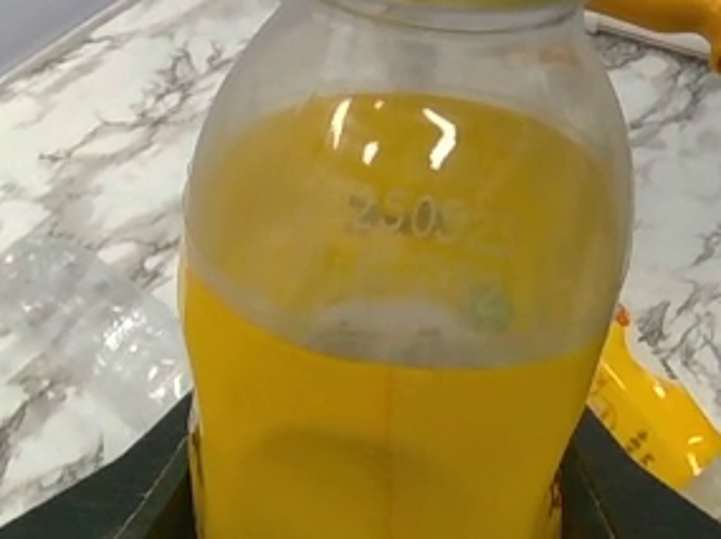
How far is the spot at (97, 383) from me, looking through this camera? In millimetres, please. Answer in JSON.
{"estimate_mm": 606}

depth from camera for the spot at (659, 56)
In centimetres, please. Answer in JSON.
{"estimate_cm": 79.9}

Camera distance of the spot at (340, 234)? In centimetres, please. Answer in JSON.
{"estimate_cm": 8.1}

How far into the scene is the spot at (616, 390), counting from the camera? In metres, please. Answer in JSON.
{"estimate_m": 0.532}

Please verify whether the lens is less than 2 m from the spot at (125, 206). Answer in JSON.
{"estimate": true}

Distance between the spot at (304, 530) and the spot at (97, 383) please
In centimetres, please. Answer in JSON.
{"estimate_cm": 53.7}

